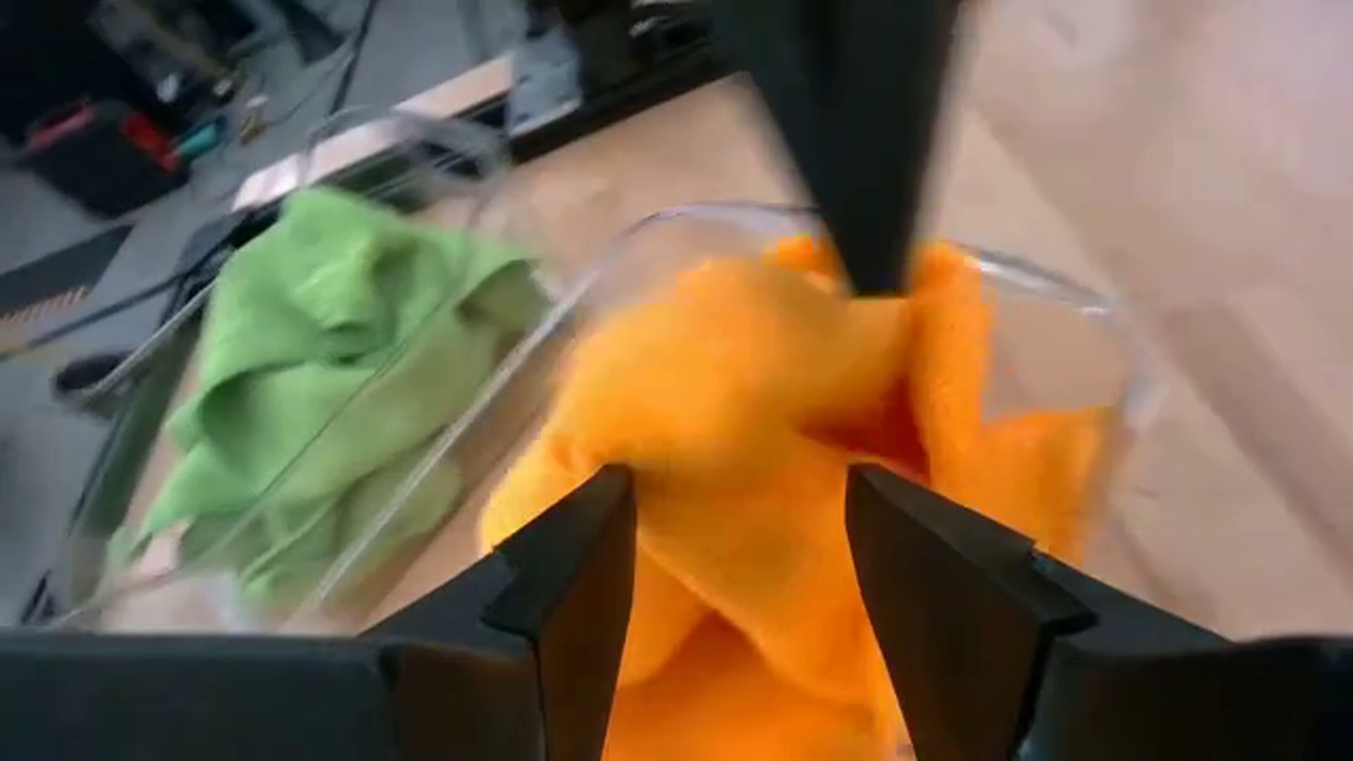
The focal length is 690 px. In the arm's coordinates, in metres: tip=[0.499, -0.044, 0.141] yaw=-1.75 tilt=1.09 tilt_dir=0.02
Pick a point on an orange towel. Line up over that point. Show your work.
Orange towel: at (753, 381)
Spot straight below the gripper: (789, 581)
Error right in the image ≈ 0.003 m
Error up in the image ≈ 0.025 m
Image right, in the arm's axes = (cos(yaw), sin(yaw)) = (cos(-1.75), sin(-1.75)) = (-0.178, -0.984)
Image up, in the arm's axes = (-sin(yaw), cos(yaw)) = (0.984, -0.178)
Move = error right * image right + error up * image up = 0.003 * (-0.178, -0.984) + 0.025 * (0.984, -0.178) = (0.024, -0.007) m
Goal = tip + move = (0.499, -0.044) + (0.024, -0.007) = (0.523, -0.051) m
Length of the move = sqrt(0.024^2 + (-0.007)^2) = 0.025 m
Lined up before moving (within 0.02 m)? 0.025 >= 0.02, so no
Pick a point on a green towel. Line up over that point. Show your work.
Green towel: at (373, 307)
Spot straight below the gripper: (789, 581)
Error right in the image ≈ -0.173 m
Error up in the image ≈ 0.160 m
Image right, in the arm's axes = (cos(yaw), sin(yaw)) = (cos(-1.75), sin(-1.75)) = (-0.178, -0.984)
Image up, in the arm's axes = (-sin(yaw), cos(yaw)) = (0.984, -0.178)
Move = error right * image right + error up * image up = -0.173 * (-0.178, -0.984) + 0.160 * (0.984, -0.178) = (0.188, 0.142) m
Goal = tip + move = (0.499, -0.044) + (0.188, 0.142) = (0.687, 0.098) m
Length of the move = sqrt(0.188^2 + 0.142^2) = 0.236 m
Lined up before moving (within 0.02 m)? 0.236 >= 0.02, so no
